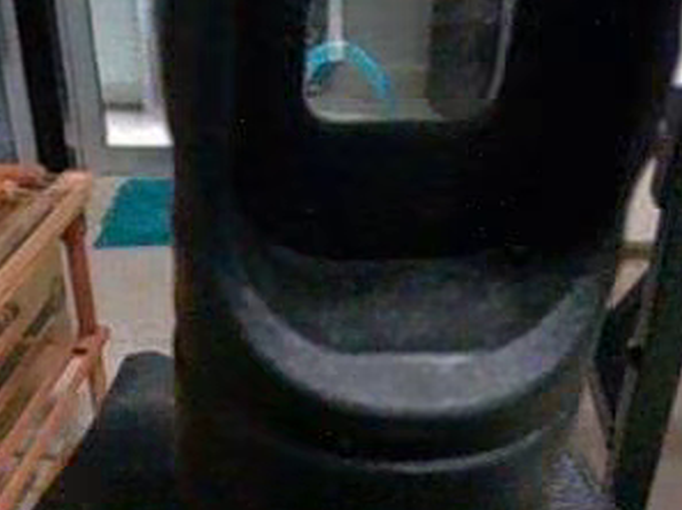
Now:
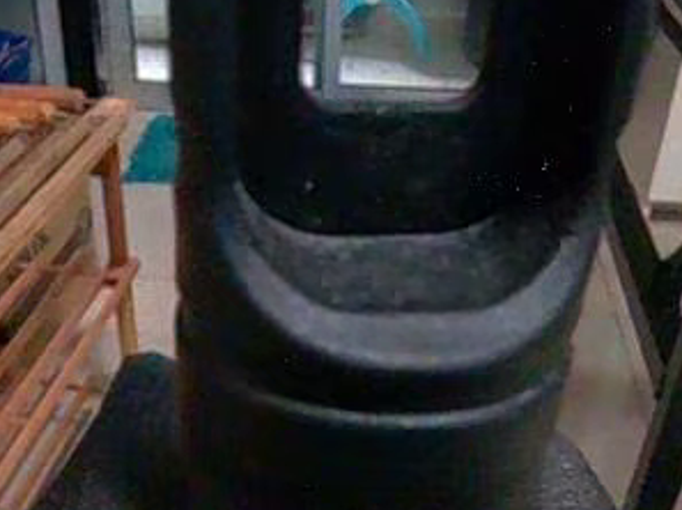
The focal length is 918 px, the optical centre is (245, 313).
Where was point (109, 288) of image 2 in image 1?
[79, 357]
